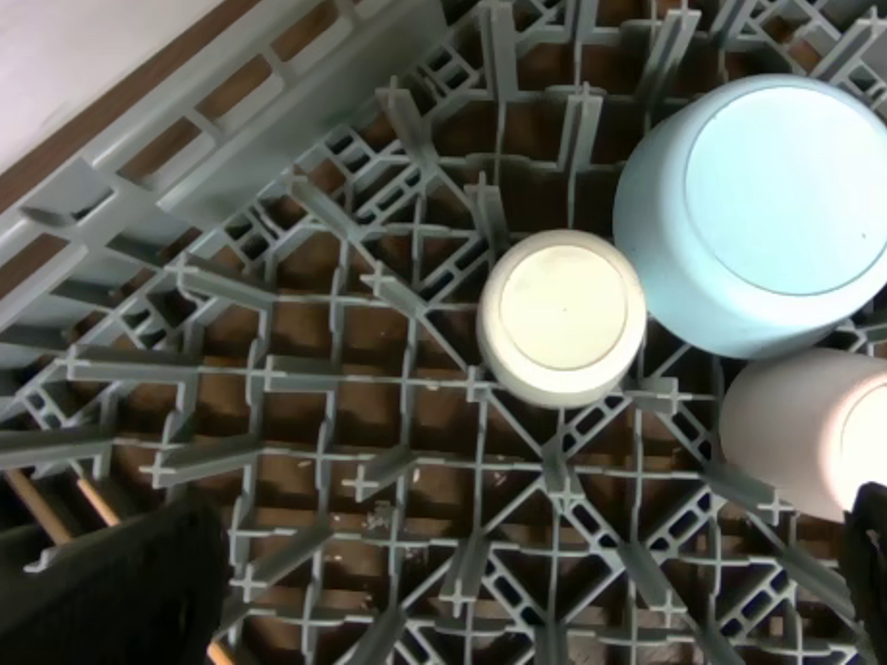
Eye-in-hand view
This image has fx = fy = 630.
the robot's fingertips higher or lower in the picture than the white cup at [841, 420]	lower
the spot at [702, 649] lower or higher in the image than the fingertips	lower
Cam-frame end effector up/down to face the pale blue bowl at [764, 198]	up
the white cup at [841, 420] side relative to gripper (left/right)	right
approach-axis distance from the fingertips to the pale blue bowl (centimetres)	15.8
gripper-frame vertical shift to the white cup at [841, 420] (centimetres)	down by 5.4
